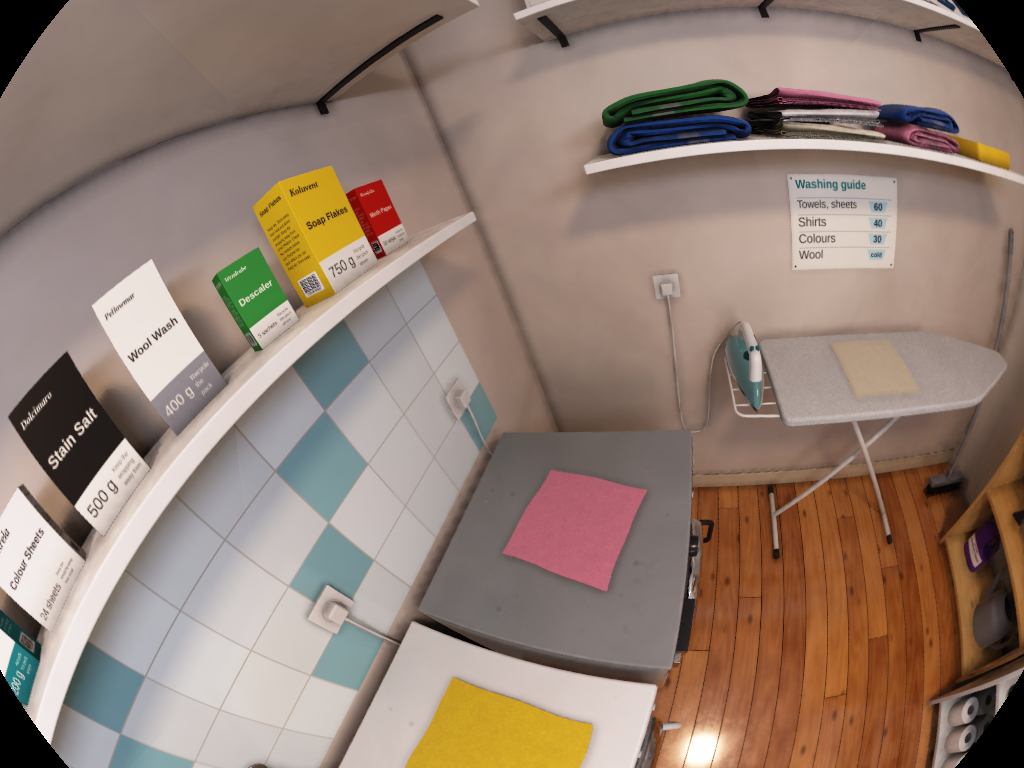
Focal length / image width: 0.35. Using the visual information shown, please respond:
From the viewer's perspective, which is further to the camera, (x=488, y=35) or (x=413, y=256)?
(x=488, y=35)

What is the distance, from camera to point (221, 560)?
367 mm

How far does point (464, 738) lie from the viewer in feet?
1.374

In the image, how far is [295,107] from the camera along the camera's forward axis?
0.475 metres

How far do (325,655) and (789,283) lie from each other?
1.549 meters

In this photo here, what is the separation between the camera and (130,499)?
0.190 metres

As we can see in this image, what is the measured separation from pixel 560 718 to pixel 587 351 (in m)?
1.144

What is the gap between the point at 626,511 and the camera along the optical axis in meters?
0.732

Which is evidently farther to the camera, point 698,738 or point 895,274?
point 698,738

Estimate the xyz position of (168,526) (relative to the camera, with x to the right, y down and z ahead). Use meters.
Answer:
(-0.489, 0.203, 0.302)

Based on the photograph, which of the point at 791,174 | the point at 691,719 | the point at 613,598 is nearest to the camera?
the point at 613,598

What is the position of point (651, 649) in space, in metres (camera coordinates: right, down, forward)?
(0.252, 0.479, 0.477)

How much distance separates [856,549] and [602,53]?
2.072 m

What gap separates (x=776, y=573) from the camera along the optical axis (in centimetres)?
104.7

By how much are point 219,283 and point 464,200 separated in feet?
2.888

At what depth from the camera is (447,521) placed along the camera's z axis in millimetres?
884

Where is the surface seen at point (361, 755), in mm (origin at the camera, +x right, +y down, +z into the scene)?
(-319, 788, 397)

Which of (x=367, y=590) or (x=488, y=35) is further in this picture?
(x=488, y=35)

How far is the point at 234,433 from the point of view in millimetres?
427

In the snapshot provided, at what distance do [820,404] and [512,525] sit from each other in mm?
871

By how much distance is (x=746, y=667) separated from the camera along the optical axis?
0.813m

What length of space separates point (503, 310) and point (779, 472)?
4.828 feet

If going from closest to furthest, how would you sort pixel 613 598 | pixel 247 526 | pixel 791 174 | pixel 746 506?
pixel 247 526, pixel 613 598, pixel 791 174, pixel 746 506
